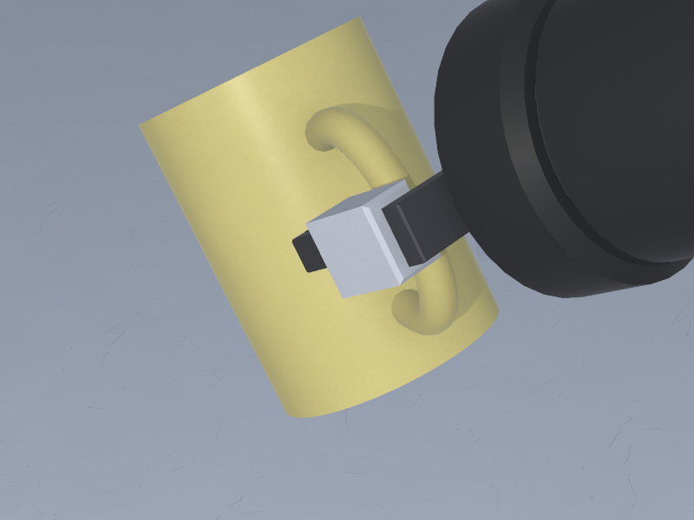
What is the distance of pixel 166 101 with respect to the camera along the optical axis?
1380mm

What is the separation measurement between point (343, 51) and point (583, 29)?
0.102 meters

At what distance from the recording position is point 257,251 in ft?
1.196

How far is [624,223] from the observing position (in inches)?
10.98

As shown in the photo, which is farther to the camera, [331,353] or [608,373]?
[608,373]

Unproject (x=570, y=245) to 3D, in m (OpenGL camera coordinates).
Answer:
(0.048, 0.003, -0.288)

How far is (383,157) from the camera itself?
32.8cm

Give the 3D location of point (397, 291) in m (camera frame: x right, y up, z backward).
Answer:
(0.014, -0.009, -0.364)

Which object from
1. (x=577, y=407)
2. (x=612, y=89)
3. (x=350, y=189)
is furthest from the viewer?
(x=577, y=407)

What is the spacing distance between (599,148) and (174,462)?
1.753ft

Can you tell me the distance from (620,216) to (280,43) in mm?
1339

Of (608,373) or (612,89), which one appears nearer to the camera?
(612,89)

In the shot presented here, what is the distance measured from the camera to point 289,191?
0.357 m

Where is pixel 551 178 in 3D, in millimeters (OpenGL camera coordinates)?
(43, 17, -284)

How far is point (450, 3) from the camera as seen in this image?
177.0 centimetres

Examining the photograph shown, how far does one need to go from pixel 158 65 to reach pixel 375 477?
85.3cm

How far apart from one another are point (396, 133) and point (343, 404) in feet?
0.249

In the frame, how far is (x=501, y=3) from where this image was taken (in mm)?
301

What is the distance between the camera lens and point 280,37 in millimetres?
1612

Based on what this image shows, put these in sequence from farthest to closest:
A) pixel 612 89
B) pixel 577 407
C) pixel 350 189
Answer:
1. pixel 577 407
2. pixel 350 189
3. pixel 612 89

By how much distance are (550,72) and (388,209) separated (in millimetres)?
47

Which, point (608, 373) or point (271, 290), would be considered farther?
point (608, 373)

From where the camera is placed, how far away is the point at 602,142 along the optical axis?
269 mm
